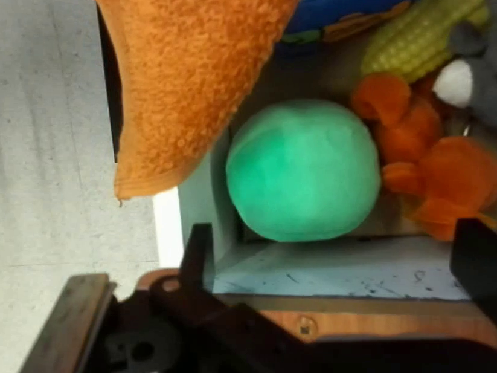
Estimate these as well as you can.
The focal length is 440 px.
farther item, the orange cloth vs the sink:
The sink
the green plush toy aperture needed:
6.7 centimetres
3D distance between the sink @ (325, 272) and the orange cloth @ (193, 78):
9.5 centimetres
